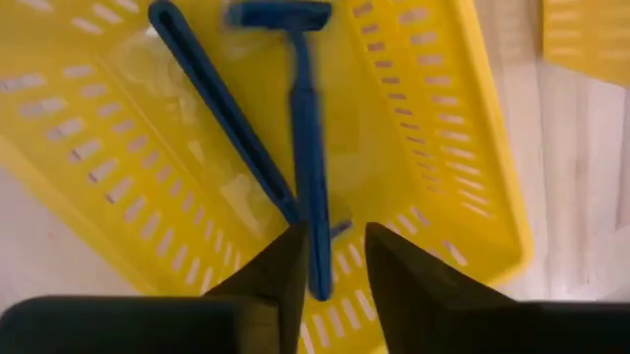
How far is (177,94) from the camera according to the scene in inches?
4.83

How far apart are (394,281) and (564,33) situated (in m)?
0.13

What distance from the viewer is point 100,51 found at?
0.11m

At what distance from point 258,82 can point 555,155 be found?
6.52 inches

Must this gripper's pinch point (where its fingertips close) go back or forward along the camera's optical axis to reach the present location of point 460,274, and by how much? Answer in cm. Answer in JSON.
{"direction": "back", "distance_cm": 4.0}

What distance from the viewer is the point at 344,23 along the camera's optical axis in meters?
0.12

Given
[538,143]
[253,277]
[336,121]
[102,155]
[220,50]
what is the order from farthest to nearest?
[538,143], [336,121], [220,50], [102,155], [253,277]

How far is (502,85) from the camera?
6.04 inches

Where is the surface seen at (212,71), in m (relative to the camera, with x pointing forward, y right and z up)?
(0.112, -0.035, 0.038)

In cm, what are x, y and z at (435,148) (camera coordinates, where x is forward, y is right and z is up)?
(12.6, 4.8, 1.2)

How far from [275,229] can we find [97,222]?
3.18 inches

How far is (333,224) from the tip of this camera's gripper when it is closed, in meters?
0.05

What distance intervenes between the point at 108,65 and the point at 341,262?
12.4cm

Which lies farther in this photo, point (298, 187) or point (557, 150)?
point (557, 150)

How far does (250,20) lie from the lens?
0.11 m

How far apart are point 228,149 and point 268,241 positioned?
48mm

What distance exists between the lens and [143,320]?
0.112ft

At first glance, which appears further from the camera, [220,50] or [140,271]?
[220,50]

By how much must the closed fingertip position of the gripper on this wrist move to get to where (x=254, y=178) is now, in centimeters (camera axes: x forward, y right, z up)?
(2.8, -3.6, 1.9)

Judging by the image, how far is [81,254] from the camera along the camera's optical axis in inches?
5.45

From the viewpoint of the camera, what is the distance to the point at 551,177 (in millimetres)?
180

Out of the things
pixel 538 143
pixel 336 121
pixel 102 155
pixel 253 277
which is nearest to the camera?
pixel 253 277

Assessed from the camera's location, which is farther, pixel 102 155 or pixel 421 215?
pixel 421 215

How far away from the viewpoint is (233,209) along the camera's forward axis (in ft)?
0.46

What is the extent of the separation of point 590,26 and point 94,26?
0.596 feet

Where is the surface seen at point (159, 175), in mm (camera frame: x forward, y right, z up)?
(113, -54, 1)

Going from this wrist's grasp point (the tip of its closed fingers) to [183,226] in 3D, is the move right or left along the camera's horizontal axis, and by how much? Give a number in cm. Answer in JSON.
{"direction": "left", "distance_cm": 5.5}
